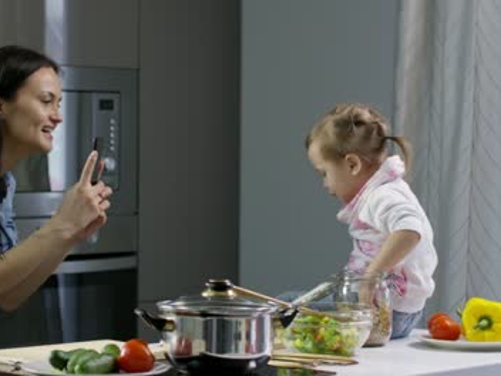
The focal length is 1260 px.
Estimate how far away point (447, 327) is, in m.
2.451
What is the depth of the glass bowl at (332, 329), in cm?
222.7
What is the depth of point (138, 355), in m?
1.893
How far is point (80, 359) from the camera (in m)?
1.860
